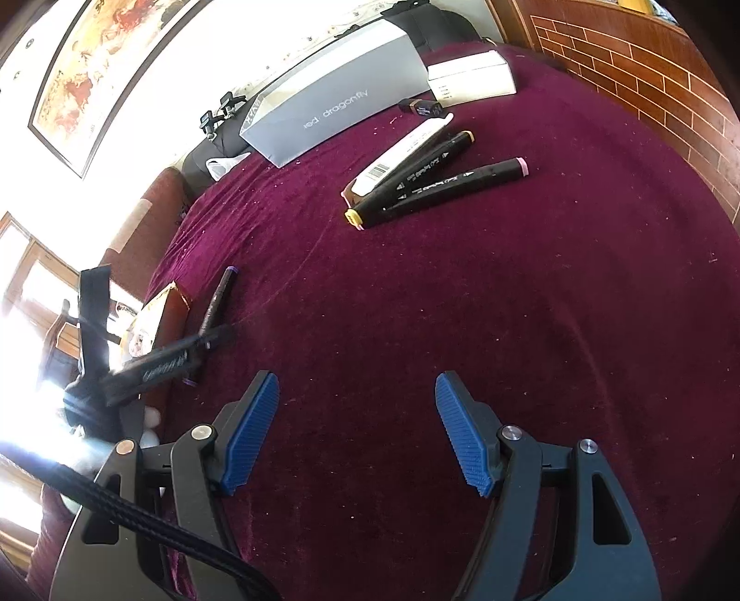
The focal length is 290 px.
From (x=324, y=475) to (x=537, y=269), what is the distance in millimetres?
170

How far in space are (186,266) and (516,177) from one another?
0.523 m

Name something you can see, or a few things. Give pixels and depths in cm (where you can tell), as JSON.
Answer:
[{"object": "grey shoe box", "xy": [333, 115], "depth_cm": 34.4}, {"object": "yellow-capped marker", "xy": [412, 178], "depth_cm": 20.4}, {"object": "slim white barcode box", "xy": [403, 157], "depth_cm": 20.8}, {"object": "pink-capped marker", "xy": [462, 183], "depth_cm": 18.2}, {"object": "brick-patterned wall", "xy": [648, 83]}]

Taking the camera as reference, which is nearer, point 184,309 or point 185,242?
point 184,309

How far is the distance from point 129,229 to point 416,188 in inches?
63.36

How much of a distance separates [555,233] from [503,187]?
58mm

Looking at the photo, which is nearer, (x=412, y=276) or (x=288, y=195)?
(x=412, y=276)

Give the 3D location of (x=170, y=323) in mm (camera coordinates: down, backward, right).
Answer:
(25, -312, -238)

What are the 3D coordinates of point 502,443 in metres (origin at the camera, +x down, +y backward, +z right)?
(0.041, -0.068, 0.043)

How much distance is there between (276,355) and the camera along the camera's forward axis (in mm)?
215

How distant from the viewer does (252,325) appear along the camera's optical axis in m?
0.251

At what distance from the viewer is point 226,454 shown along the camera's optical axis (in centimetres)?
6.7

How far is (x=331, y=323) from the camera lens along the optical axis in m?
0.200

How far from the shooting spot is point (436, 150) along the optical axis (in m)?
0.206

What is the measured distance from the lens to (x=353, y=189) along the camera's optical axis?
209 mm

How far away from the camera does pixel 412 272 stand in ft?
0.604

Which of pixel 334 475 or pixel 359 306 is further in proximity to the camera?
pixel 359 306

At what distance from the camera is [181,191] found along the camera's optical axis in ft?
4.886
